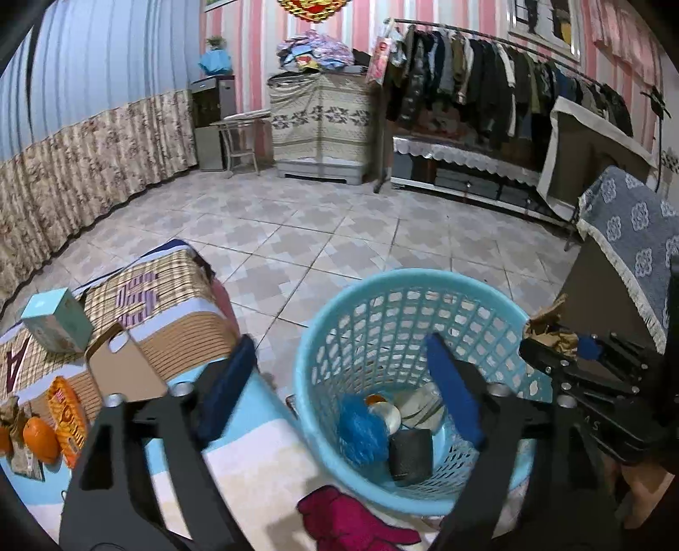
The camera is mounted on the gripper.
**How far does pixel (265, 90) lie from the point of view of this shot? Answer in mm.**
2080

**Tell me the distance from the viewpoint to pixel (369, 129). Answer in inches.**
69.1

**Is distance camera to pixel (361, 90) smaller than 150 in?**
Yes.

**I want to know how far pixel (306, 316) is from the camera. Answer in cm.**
91.0

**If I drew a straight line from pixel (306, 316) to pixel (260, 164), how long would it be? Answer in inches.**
78.1

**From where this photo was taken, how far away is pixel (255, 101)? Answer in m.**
2.173

